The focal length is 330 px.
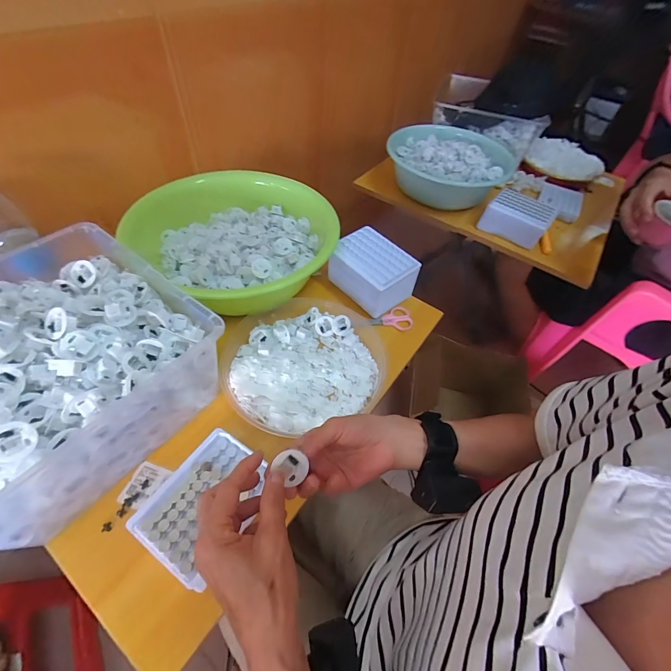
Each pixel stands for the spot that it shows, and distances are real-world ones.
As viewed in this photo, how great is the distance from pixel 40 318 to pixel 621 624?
51.7 cm

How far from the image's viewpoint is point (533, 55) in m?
1.075

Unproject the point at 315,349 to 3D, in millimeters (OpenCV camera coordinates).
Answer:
(-31, 22, 525)

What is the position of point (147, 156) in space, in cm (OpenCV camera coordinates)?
(-36.9, -35.1, 65.7)

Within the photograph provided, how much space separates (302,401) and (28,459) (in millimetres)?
285

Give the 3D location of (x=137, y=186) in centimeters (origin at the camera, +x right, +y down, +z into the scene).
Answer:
(-40.3, -30.3, 68.0)

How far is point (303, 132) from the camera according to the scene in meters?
1.104

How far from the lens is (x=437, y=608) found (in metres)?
0.239

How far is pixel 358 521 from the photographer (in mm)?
458

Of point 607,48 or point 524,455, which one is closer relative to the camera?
point 524,455

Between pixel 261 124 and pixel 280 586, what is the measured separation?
3.473 ft

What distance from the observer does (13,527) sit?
0.303 meters

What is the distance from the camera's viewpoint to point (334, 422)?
0.337 metres

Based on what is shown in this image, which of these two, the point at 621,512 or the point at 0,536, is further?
the point at 0,536

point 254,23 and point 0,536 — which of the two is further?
point 254,23

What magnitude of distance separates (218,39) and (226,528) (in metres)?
0.809

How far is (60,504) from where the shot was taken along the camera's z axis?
0.329m

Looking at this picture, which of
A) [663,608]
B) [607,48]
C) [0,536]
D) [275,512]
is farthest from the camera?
[607,48]

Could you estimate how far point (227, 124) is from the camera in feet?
2.716

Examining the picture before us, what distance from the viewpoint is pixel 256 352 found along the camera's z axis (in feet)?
1.663

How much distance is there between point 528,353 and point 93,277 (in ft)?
3.337

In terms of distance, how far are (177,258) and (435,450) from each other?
1.644 feet

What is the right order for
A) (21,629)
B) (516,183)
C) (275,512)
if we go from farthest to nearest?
(516,183), (21,629), (275,512)
